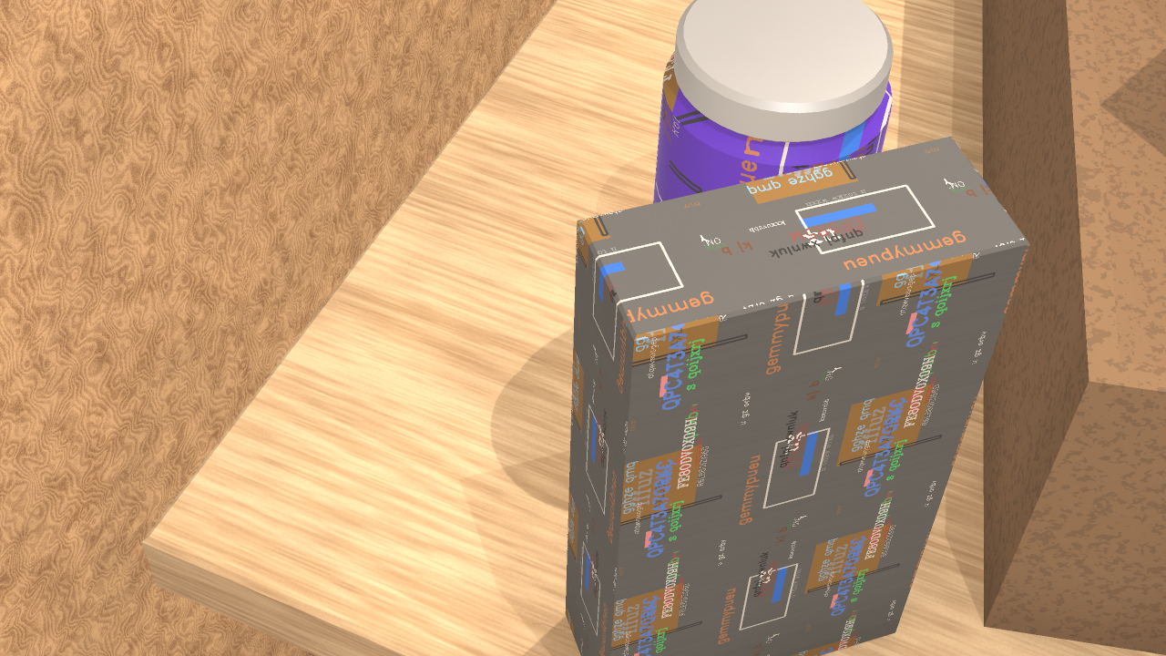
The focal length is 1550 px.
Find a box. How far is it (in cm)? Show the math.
Pixel: (776, 401)
Edges: (572, 390), (975, 402)
Size in pixels = sqrt((975 - 572)^2 + (402 - 390)^2) = 403 px
Actual size: about 10.1 cm
Distance = focal length * actual size / size in pixels = 1550 * 10.1 / 403 = 38.8 cm
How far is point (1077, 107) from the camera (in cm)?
45.6
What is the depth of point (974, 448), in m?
0.523
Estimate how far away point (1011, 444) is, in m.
0.475
